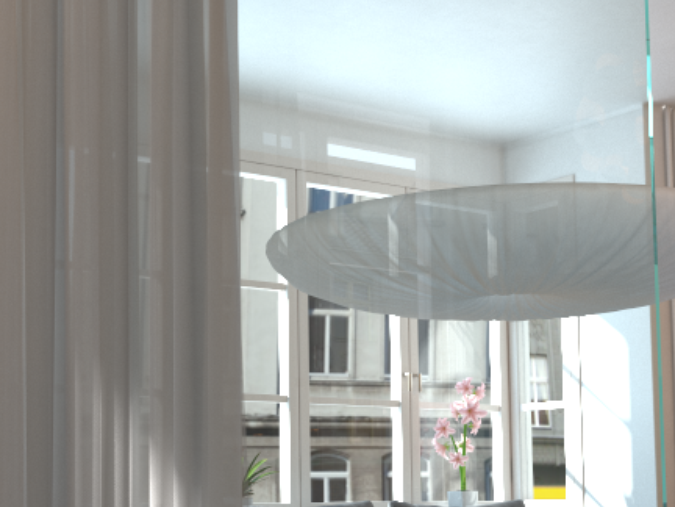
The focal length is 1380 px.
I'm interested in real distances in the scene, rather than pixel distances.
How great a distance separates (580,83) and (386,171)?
52cm

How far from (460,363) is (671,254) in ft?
4.24

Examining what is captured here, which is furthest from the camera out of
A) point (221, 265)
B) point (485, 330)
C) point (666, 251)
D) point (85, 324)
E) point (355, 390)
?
point (666, 251)

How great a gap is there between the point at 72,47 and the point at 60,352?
361 millimetres

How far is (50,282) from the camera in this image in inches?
61.5

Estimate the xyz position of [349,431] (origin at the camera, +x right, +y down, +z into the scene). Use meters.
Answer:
(0.02, 0.37, 2.85)

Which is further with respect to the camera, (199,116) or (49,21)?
(199,116)

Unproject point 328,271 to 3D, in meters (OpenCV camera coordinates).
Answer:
(-0.02, 0.04, 2.95)

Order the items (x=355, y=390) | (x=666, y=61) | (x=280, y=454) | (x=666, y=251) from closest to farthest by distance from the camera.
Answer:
(x=355, y=390)
(x=280, y=454)
(x=666, y=251)
(x=666, y=61)

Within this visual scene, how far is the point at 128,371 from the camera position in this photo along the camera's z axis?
64.0 inches

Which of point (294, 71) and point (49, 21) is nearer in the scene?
point (49, 21)

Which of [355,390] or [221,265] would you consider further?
[355,390]

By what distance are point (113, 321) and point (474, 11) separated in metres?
1.30

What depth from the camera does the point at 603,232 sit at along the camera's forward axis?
2358 mm

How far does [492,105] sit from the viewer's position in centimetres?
261

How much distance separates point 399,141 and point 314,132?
293mm

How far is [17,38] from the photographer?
5.20 ft

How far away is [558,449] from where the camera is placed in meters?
2.38

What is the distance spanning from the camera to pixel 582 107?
2431mm

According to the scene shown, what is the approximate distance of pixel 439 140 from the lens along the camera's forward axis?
2714 mm

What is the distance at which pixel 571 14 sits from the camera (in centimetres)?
247

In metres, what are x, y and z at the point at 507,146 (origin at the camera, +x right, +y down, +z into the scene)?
(0.31, -0.19, 2.57)

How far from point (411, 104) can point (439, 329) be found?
1.52 feet
